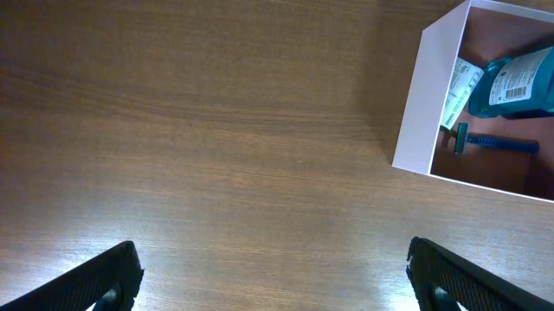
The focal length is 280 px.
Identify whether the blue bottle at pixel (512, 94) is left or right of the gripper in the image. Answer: Hmm, right.
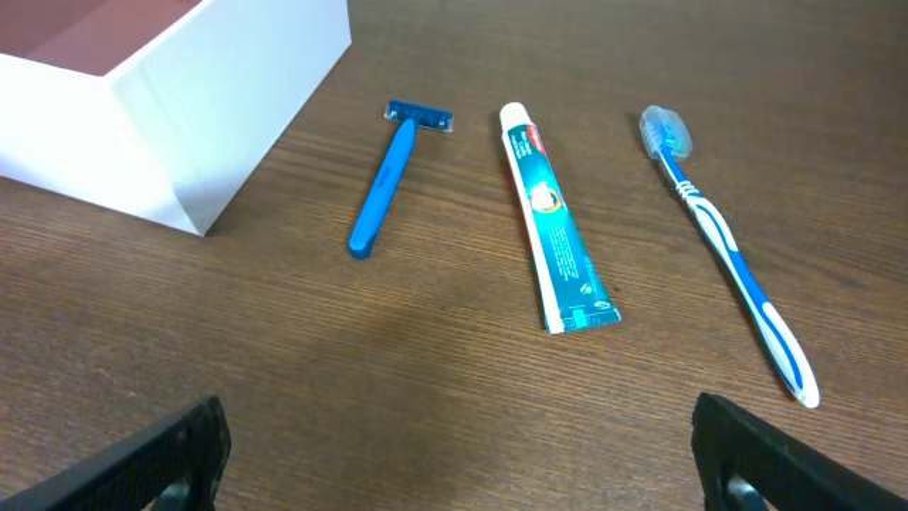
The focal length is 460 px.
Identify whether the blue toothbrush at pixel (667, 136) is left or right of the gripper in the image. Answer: Hmm, right.
